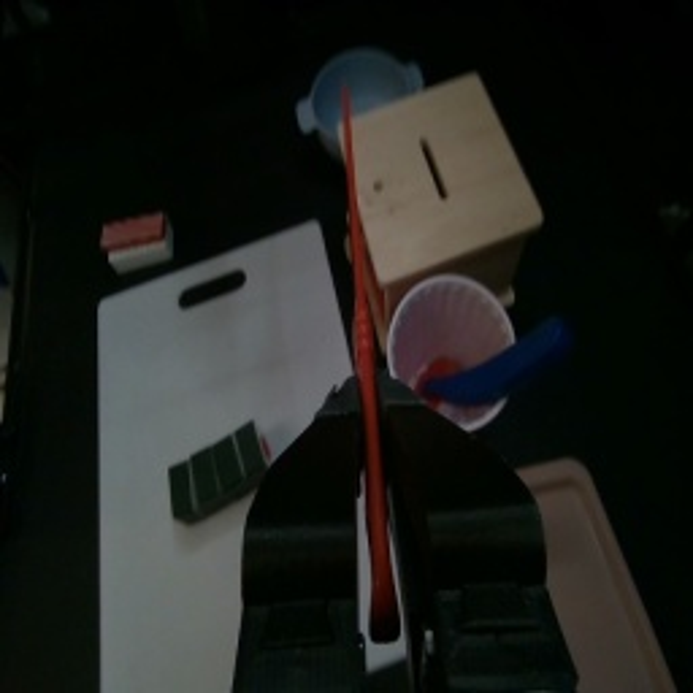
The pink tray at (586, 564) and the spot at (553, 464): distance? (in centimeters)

Measured in 3D, the distance from the pink tray at (586, 564) to the spot at (553, 464) is 6.6 cm.

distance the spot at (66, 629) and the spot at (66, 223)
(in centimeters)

Going straight from the spot at (66, 629) to the spot at (66, 223) covers 38.2 cm.

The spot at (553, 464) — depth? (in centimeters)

The distance from the camera to the spot at (553, 464) is 38.2 cm.

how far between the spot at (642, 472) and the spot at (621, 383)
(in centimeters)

The vector from the spot at (642, 472) to the spot at (621, 383) has a length of 6.8 cm.

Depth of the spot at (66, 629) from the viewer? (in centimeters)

The spot at (66, 629) is at a depth of 36.3 cm.

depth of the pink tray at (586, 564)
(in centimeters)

The distance between the camera and the pink tray at (586, 564) comes out to 35.5 cm.

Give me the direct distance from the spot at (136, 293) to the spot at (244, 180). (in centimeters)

The spot at (136, 293) and the spot at (244, 180) are 17.6 cm apart.

